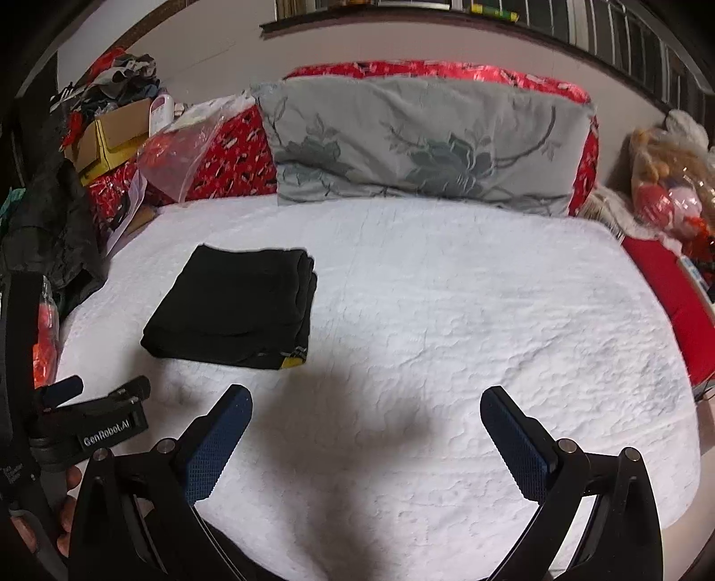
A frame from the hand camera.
Q: Quick one: how much further out is the surface at (569, 208) than the surface at (522, 312)?
A. 220 millimeters B. 48 millimeters C. 103 millimeters
A: A
Q: More than 470 millimeters between the camera and the surface at (182, 404)?
A. Yes B. No
A: B
Q: what depth is the surface at (305, 73) at
A. 446 millimeters B. 933 millimeters
A: A
Q: i need the depth for the surface at (542, 176)
A. 1443 millimeters B. 792 millimeters C. 2627 millimeters D. 435 millimeters
A: D
Q: Checking: how far is the surface at (463, 532) from my camera right now?
A. 80 millimeters B. 167 millimeters C. 345 millimeters D. 39 millimeters
A: B
Q: Let me check the distance from the surface at (522, 312) to the surface at (512, 199).
A. 320 millimeters B. 613 millimeters
A: A
